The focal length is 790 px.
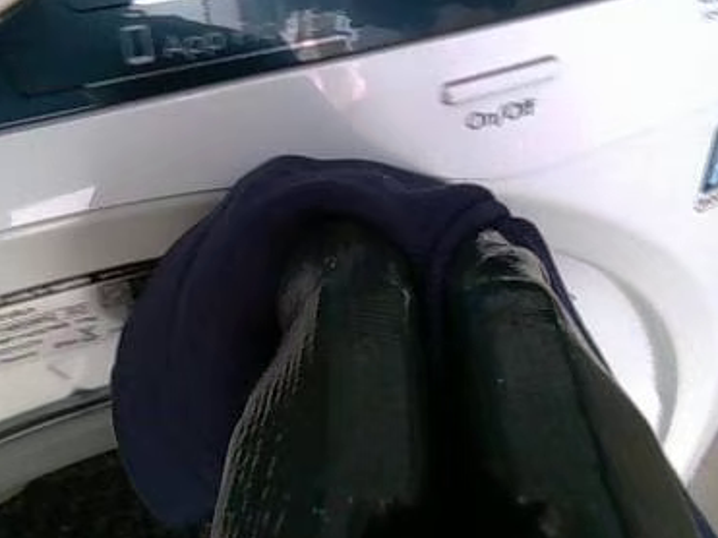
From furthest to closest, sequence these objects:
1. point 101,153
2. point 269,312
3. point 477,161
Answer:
point 477,161 → point 101,153 → point 269,312

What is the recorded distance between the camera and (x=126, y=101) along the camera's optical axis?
13.9 centimetres

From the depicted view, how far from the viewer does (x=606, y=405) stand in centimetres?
6.4

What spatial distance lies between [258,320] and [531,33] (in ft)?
0.31

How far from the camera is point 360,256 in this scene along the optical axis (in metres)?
0.08

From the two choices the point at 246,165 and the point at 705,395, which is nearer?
the point at 246,165

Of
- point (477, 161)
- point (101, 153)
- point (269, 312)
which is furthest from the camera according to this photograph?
point (477, 161)

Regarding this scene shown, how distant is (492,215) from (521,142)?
102mm

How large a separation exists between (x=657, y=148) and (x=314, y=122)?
110 millimetres

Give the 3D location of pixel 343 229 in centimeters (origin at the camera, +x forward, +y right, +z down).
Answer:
(10.0, -0.2, -0.5)

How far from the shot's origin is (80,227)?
0.512ft

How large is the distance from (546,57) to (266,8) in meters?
0.07

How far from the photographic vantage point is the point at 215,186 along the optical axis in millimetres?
159

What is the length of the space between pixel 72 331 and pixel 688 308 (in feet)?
0.72

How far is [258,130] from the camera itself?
6.10 inches

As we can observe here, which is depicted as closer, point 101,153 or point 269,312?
point 269,312

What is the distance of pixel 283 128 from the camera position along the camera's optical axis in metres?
0.16

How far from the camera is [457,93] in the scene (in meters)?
0.17

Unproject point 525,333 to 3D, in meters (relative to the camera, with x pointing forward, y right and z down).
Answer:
(0.068, 0.014, 0.005)

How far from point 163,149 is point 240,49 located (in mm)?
25

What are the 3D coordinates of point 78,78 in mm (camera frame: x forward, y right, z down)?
(133, -49, -33)

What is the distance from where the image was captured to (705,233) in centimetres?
26.1

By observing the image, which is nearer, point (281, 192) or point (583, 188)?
point (281, 192)
